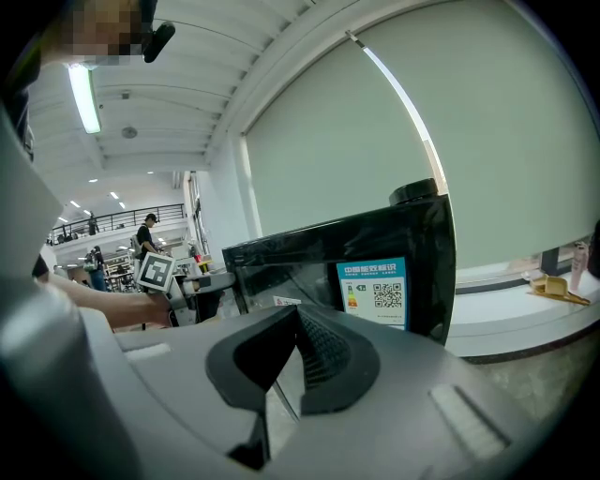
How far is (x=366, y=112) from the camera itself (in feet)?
2.379

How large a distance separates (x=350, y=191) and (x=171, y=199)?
6933 millimetres

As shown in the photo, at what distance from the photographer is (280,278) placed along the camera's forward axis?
20.2cm

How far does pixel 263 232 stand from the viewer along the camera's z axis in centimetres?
175.2

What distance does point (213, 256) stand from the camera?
3053 mm

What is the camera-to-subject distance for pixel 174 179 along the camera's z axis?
14.976 feet

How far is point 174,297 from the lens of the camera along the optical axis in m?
0.183

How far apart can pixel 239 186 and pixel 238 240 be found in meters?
0.729

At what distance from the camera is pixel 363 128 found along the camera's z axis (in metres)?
0.777

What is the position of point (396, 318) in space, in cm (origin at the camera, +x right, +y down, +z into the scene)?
(9.7, 8.1, 11.2)

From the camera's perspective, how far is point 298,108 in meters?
1.054

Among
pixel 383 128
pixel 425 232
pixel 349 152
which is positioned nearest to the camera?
pixel 425 232

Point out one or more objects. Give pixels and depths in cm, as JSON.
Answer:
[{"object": "labelled door", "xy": [309, 267], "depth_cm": 17.0}]

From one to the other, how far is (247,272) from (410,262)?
230 mm

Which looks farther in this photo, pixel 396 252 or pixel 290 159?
pixel 290 159

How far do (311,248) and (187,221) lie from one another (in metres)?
6.950

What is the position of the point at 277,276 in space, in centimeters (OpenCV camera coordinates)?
(-2.9, 5.9, 20.2)

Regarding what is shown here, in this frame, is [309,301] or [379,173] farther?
[379,173]
